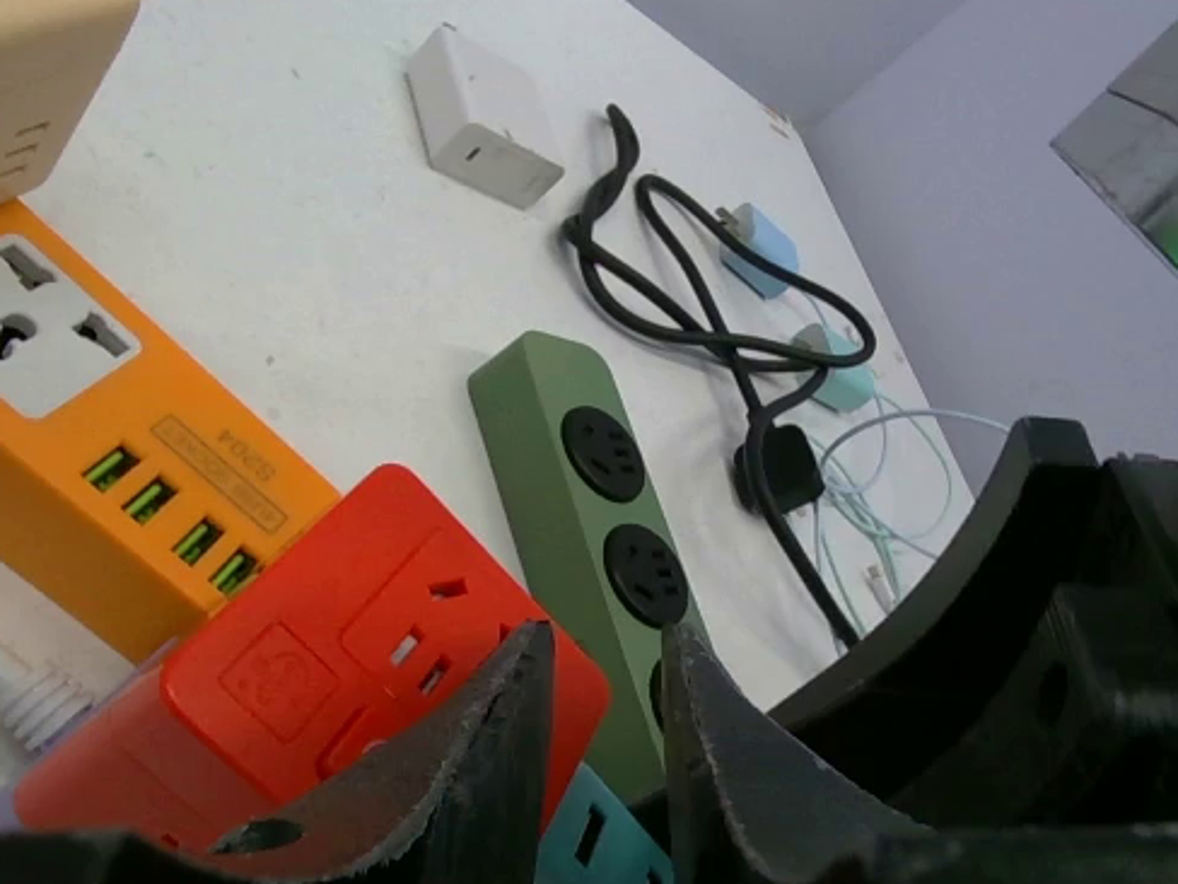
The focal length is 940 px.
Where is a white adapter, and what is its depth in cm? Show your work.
Position in the image: (488, 136)
Endpoints: (409, 77), (564, 170)
Size in pixels = √((564 - 409)² + (170 - 77)²) = 181 px
Actual size ≈ 7.3 cm
Distance from the camera = focal length × actual size / size in pixels = 940 × 7.3 / 181 = 37.9 cm
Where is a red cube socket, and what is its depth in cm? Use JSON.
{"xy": [387, 605], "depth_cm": 14.3}
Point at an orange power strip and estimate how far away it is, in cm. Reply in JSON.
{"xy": [39, 411], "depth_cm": 18.0}
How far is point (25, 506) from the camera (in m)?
0.178
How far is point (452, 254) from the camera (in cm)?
35.8
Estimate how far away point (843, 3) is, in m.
0.763
